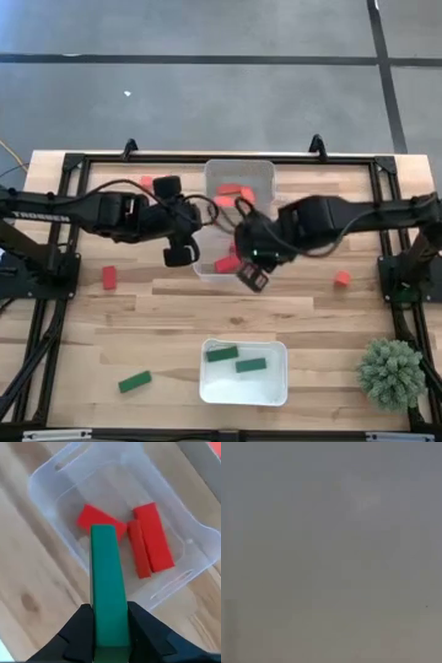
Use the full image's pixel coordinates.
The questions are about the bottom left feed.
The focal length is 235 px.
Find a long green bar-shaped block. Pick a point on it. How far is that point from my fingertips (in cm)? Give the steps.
Where the fingertips would meet: pixel (107, 613), depth ~ 10.9 cm
Long green bar-shaped block: pixel (107, 587), depth ~ 10.2 cm
Forward = object depth - fingertip depth = 10.2 - 10.9 = -0.7 cm
Right of the fingertips ~ -0.1 cm
Down from the fingertips ~ -1.2 cm
Distance = sqrt(forward**2 + right**2 + down**2) = sqrt((-0.7)**2 + (-0.1)**2 + (-1.2)**2) = 1.4 cm
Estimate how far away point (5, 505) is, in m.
0.338
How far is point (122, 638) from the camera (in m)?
0.085
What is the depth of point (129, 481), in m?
0.329
